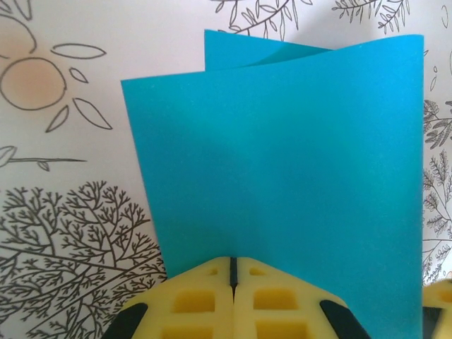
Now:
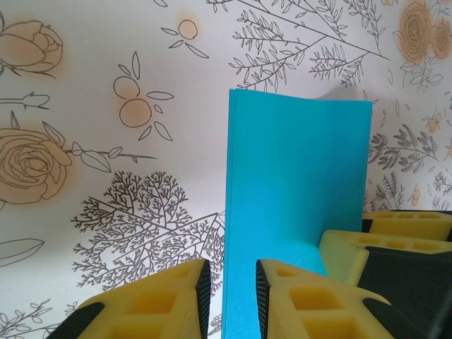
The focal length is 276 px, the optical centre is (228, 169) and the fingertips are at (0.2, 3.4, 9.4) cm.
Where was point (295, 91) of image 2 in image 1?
[312, 40]
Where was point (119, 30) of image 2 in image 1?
out of view
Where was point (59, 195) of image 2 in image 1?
out of view
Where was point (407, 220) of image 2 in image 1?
out of view
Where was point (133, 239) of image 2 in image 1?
[59, 293]
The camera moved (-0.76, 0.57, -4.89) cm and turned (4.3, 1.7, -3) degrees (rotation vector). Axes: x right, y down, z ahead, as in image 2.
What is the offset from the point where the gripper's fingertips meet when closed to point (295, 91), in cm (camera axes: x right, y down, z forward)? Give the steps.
Match in image 1: (312, 40)
Lens distortion: small
Without the rotation = (312, 40) rotated by (-4.3, -1.7, 3) degrees = (307, 70)
Parallax in y = 70 − 91 = -21 px
Pixels from centre = 70 − 169 = -99 px
Depth = (focal length × move down − pixels from centre × move ahead) ÷ parallax = (276 × 0.57 − (-99) × (-4.89)) ÷ (-21) = (157.32 − 484.11) ÷ (-21) = -326.79 ÷ (-21) = 15.6 cm
Right of the camera = (x − centre x) × depth ÷ focal length = (295 − 228) × 15.6 ÷ 276 = 3.8 cm
Down from the camera = (y − centre y) × depth ÷ focal length = (91 − 169) × 15.6 ÷ 276 = -4.4 cm
Offset = (right, down, depth) − fingertips = (3.8, -4.4, 15.6) − (0.2, 3.4, 9.4) = (3.6, -7.8, 6.2) cm
Would the fingertips close on that exact spot? no
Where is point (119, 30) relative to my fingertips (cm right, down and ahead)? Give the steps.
Match in image 1: out of view, so can't triangulate
Depth ≈ 10.3 cm
Right of the camera = (x − centre x) × depth ÷ focal length = (119 − 228) × 10.3 ÷ 276 = -4.1 cm
Down from the camera = (y − centre y) × depth ÷ focal length = (30 − 169) × 10.3 ÷ 276 = -5.2 cm
Offset = (right, down, depth) − fingertips = (-4.1, -5.2, 10.3) − (0.2, 3.4, 9.4) = (-4.3, -8.6, 0.9) cm
Would the fingertips close on that exact spot? no
